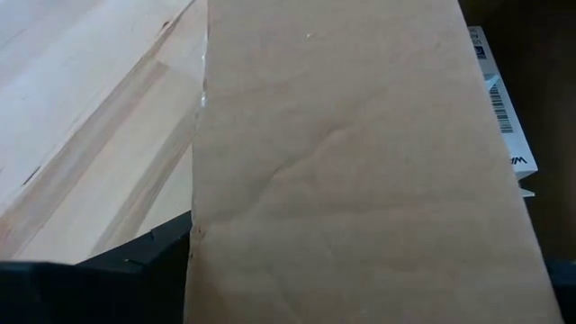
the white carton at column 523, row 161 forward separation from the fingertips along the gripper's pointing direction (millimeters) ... 82
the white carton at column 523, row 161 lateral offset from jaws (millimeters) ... right by 142
